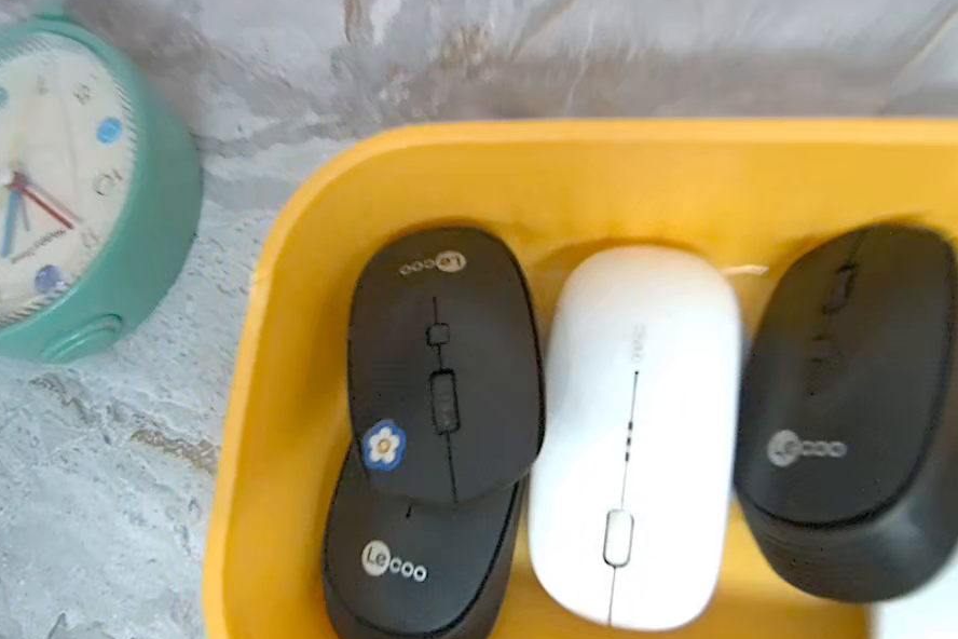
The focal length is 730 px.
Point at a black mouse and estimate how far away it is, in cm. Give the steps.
Pixel: (860, 379)
Edges: (844, 600), (875, 223)
Span in the image = √((875 - 844)² + (600 - 223)²) = 378 px
Physical span ≈ 9.5 cm
Distance = focal length × physical span / span in the image = 730 × 9.5 / 378 = 18.3 cm
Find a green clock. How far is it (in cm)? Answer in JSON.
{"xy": [40, 176], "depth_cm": 27.6}
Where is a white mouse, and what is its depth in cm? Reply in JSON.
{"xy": [630, 478], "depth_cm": 20.1}
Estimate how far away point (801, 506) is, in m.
0.183
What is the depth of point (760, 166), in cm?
19.2
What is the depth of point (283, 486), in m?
0.210
